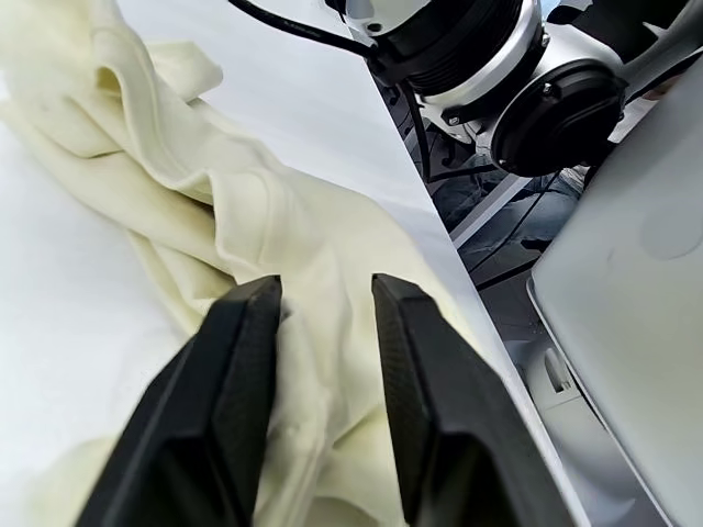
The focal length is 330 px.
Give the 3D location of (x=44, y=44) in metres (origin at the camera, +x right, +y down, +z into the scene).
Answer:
(-0.116, -0.089, 0.122)

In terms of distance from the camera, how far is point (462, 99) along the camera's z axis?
16.4 centimetres

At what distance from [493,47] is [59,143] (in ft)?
0.60

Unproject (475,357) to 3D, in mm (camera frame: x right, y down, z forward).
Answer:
(23, 15, 62)

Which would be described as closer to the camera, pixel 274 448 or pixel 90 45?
pixel 274 448

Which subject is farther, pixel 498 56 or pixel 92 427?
pixel 498 56

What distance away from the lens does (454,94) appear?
16.2 cm

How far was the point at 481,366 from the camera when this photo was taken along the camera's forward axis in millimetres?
60

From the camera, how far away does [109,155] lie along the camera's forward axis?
0.428 ft

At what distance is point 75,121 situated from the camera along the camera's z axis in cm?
12.5

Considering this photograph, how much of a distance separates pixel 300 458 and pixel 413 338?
3.4cm

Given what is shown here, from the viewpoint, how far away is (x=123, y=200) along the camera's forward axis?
12.8 cm

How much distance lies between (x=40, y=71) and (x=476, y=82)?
0.18m

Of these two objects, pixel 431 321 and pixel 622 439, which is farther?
pixel 622 439

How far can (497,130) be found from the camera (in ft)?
0.58

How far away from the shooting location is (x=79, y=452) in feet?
0.30

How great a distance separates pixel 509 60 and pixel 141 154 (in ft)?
0.52
